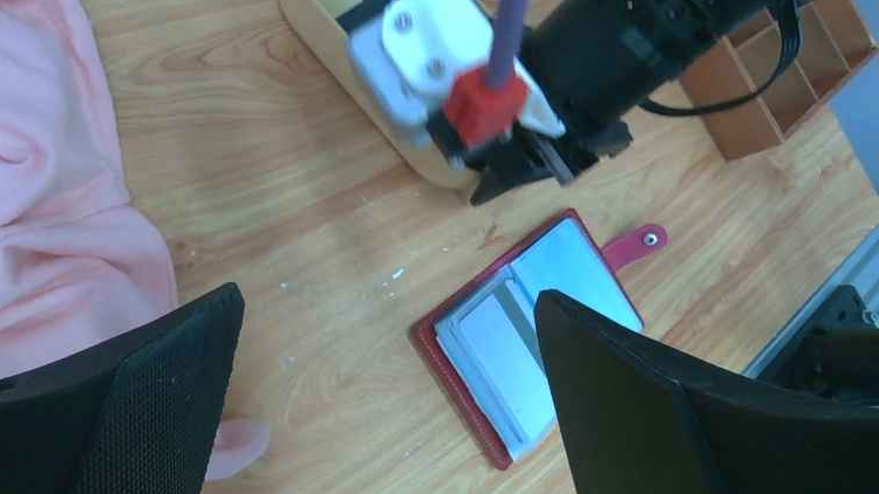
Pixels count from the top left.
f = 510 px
[INFO] the card holder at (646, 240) left/right of gripper: right
[INFO] forward gripper travel left to the card holder: 15.8 centimeters
